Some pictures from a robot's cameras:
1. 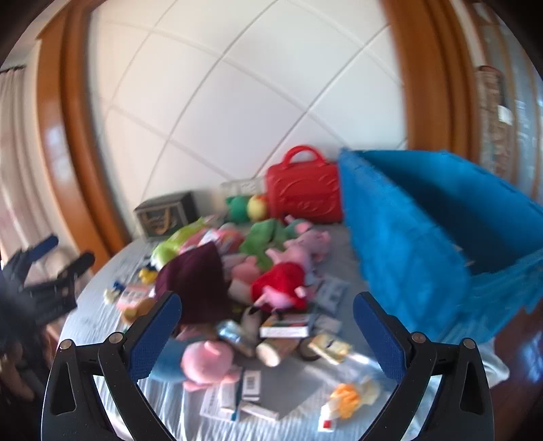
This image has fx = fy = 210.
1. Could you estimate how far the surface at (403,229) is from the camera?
8.4 in
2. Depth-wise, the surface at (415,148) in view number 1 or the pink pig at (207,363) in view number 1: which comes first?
The pink pig at (207,363) in view number 1
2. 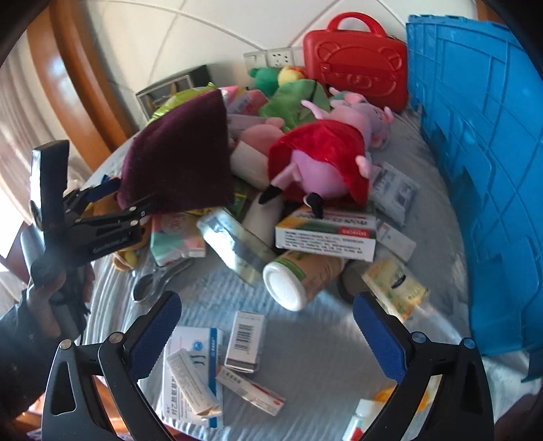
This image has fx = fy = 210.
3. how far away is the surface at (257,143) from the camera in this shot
10.7 in
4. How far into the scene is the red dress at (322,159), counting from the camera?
7.2 in
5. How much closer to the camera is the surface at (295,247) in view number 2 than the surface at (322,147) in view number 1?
24.9 in
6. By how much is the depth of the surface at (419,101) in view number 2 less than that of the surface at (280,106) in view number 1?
18.2 in
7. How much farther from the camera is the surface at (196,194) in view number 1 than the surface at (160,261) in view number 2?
26.3 in
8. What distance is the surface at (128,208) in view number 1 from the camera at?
37.7 in
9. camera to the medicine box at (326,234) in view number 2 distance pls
6.1 in
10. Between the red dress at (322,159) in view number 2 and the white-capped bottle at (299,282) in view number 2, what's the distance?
4.4 in
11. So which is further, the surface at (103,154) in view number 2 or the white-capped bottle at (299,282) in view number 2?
The surface at (103,154) in view number 2
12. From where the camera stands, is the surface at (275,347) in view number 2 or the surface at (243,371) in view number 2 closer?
The surface at (243,371) in view number 2
